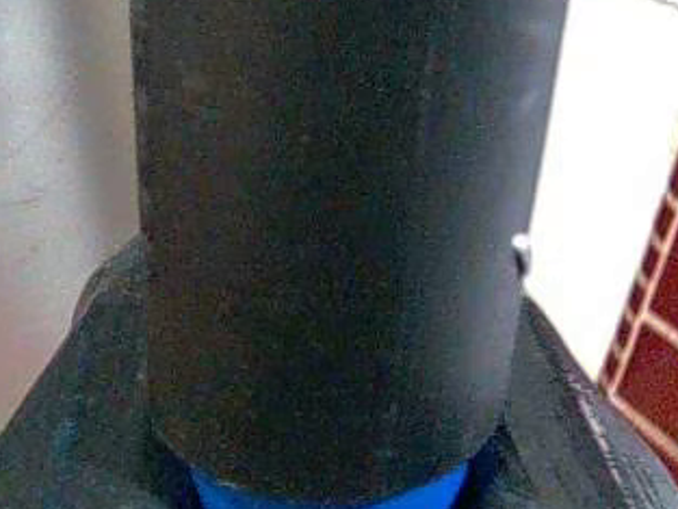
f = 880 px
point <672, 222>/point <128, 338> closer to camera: point <128, 338>
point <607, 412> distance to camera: 72mm
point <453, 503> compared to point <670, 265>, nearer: point <453, 503>
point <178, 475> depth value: 61mm
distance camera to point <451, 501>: 65mm
